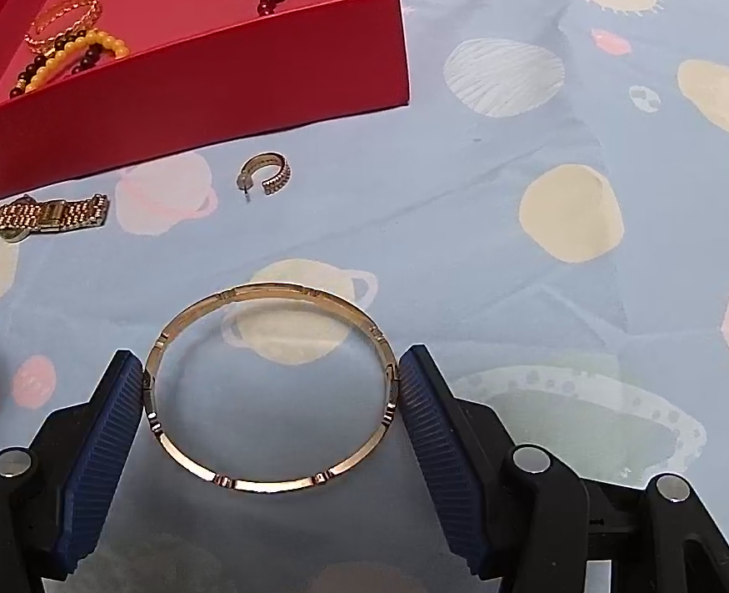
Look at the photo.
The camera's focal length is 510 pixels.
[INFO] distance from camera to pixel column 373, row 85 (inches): 7
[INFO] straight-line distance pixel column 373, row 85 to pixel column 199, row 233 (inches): 3
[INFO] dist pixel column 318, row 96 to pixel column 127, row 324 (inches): 4
